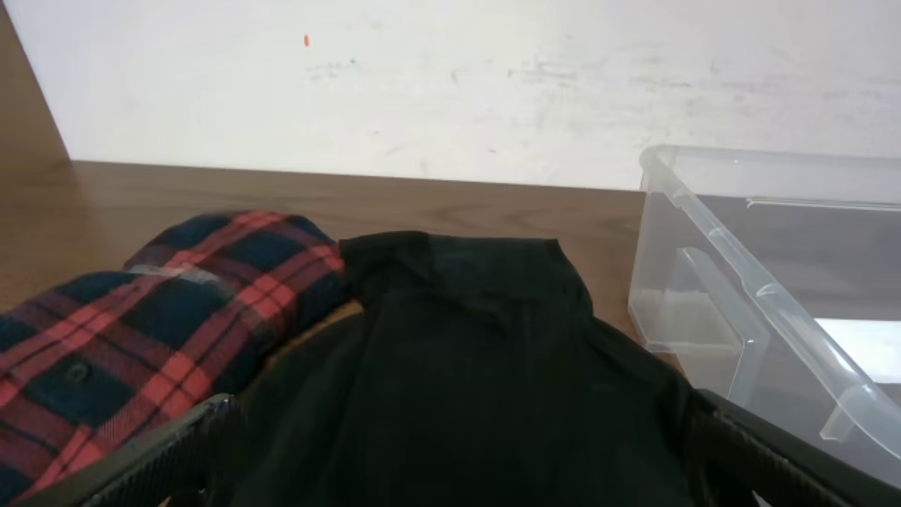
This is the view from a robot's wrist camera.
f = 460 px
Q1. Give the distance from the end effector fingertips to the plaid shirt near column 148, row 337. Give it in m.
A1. Distance from the fingertips to the plaid shirt near column 148, row 337: 0.230 metres.

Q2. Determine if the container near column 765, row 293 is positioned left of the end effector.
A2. No

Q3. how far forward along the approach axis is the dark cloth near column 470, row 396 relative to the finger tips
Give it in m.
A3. Counting only the direction the gripper points, the dark cloth near column 470, row 396 is ahead of the jaw tips by 0.125 metres.

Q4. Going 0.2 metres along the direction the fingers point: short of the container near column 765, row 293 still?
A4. No

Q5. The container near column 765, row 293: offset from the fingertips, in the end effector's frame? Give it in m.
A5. In the gripper's own frame, the offset from the fingertips to the container near column 765, row 293 is 0.139 metres right, 0.032 metres down and 0.103 metres forward.

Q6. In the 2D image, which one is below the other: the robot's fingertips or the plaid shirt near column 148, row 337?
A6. The robot's fingertips appear below the plaid shirt near column 148, row 337 in the 2D image.

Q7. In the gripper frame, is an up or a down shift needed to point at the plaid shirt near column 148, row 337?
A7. For pointing at the plaid shirt near column 148, row 337, the required vertical shift in the gripper frame is down.

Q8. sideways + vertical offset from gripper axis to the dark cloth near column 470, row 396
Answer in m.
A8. Aligning the claw with the dark cloth near column 470, row 396 in the tool frame takes 0.010 metres right and 0.113 metres down.

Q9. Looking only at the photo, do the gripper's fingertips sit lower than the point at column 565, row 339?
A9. Yes.

